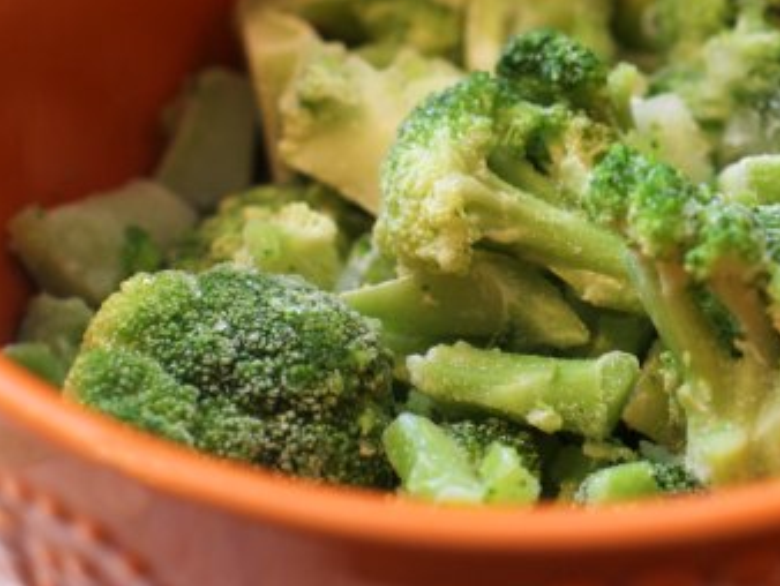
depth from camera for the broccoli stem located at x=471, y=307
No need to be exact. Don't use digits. Thirty-three centimetres
